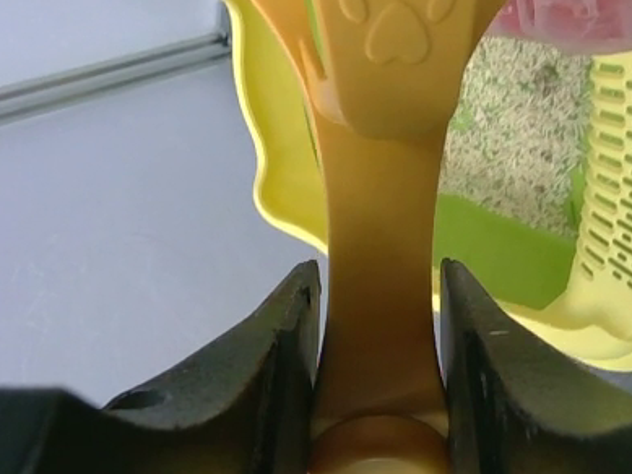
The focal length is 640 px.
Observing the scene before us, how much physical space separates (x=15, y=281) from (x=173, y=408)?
64.8 cm

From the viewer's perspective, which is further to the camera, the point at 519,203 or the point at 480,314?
the point at 519,203

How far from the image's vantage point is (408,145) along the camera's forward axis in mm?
98

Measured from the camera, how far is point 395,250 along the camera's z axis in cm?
10.8

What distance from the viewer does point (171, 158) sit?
2.524 feet

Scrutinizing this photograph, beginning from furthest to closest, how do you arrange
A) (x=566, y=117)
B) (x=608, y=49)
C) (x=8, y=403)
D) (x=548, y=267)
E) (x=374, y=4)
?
(x=548, y=267) → (x=566, y=117) → (x=608, y=49) → (x=374, y=4) → (x=8, y=403)

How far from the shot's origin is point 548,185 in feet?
1.503

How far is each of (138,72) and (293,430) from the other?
2.571ft

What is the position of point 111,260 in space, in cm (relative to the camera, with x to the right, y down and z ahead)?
(-20.9, 2.3, 68.7)

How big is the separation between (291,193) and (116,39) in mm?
387

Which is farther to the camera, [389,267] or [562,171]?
[562,171]

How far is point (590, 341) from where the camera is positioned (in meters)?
0.353

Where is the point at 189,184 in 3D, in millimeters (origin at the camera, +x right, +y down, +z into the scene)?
(-144, -62, 754)

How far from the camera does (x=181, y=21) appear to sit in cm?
81.0

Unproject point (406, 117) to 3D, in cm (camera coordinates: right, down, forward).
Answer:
(1.4, -1.8, 9.4)

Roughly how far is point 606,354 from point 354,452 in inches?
11.29

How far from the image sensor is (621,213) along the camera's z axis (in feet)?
1.028

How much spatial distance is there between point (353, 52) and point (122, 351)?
59.8 cm

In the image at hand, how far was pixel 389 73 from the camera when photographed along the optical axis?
0.295ft

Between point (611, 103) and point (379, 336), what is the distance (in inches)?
9.42

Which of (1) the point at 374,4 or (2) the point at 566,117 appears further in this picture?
(2) the point at 566,117

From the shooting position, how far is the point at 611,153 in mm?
306

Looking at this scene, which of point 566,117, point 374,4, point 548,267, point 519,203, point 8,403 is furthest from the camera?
point 519,203
